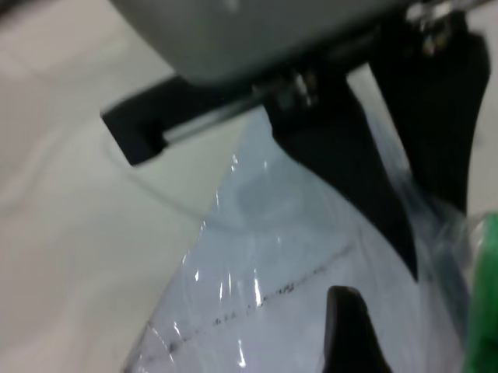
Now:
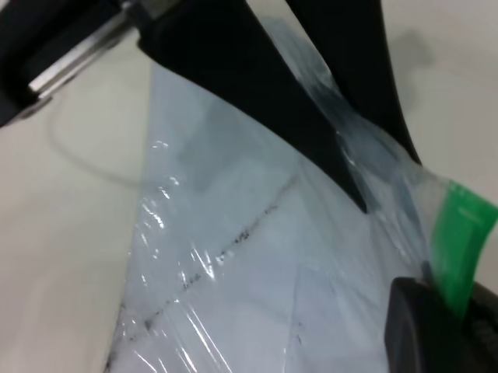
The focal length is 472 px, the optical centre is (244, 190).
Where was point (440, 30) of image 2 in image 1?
[494, 106]
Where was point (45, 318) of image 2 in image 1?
[84, 326]
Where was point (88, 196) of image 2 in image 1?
[141, 215]
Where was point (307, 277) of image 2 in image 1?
hidden
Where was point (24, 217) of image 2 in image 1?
[77, 227]
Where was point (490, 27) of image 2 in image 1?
out of view
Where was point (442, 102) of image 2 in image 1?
[490, 171]
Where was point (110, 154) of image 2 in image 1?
[168, 177]
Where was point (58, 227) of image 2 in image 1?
[109, 240]
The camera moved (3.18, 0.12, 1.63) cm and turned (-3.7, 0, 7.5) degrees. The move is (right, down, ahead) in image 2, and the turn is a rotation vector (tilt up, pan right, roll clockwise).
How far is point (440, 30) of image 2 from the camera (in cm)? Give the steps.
Same point in image 1: (494, 106)
Lens distortion: small
Without the rotation = (494, 106) rotated by (3.7, 0, -7.5) degrees = (483, 42)
Shift in x = 483 - 440 = 43 px
Pixels from centre = 483 - 244 = 239 px
Depth = (focal length × move right - pixels from centre × move ahead) / shift = (472 × 3.18 - 239 × 1.63) / 43 = (1500.96 - 389.57) / 43 = 1111.39 / 43 = 25.8 cm
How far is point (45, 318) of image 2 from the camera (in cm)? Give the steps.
Same point in image 1: (84, 326)
Lens distortion: small
Without the rotation = (84, 326) rotated by (3.7, 0, -7.5) degrees = (104, 313)
Shift in x = 104 - 45 = 59 px
Pixels from centre = 104 - 244 = -140 px
Depth = (focal length × move right - pixels from centre × move ahead) / shift = (472 × 3.18 - (-140) × 1.63) / 59 = (1500.96 - (-228.2)) / 59 = 1729.16 / 59 = 29.3 cm
